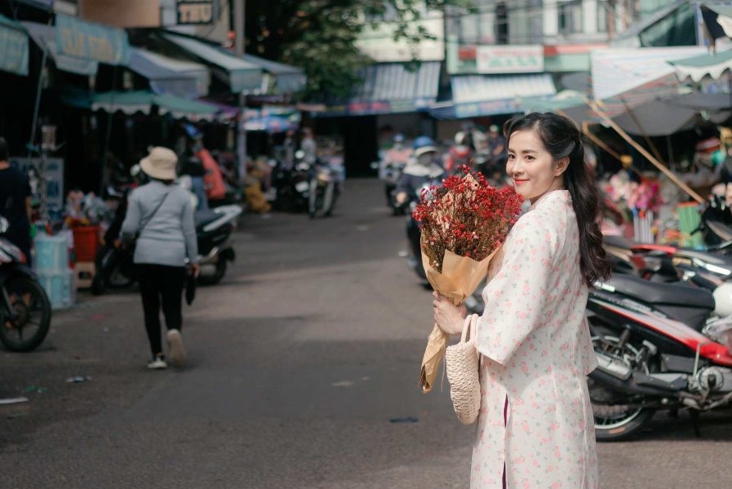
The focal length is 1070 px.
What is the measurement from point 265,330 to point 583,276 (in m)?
7.34

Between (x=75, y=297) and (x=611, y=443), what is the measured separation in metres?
7.73

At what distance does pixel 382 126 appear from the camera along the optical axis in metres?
44.0

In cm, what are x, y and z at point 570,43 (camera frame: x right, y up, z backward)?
(812, 794, -4245)

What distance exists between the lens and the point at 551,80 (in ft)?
138

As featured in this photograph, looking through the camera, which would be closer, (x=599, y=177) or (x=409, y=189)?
(x=409, y=189)

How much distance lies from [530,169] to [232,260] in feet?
38.1

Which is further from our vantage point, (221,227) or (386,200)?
(386,200)

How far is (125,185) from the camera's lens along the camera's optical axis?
14634 mm

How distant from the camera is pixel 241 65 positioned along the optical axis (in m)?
20.8

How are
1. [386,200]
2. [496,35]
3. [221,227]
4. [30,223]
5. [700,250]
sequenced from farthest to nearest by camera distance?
1. [496,35]
2. [386,200]
3. [221,227]
4. [30,223]
5. [700,250]

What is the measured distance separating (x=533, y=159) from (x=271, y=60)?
3290cm

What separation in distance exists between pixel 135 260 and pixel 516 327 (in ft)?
19.3

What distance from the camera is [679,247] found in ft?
25.8

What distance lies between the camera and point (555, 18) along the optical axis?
4301 cm

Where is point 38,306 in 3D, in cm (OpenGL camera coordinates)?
(-281, -53, -918)

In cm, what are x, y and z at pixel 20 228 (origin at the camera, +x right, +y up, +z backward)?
(-343, 16, -1059)

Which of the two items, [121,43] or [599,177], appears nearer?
[121,43]

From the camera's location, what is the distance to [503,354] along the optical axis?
3.01 m

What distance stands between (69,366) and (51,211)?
499 cm

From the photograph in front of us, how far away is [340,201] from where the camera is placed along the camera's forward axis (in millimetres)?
31361

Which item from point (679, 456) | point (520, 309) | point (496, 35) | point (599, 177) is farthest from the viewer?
point (496, 35)

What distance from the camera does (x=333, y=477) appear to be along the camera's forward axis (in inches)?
215
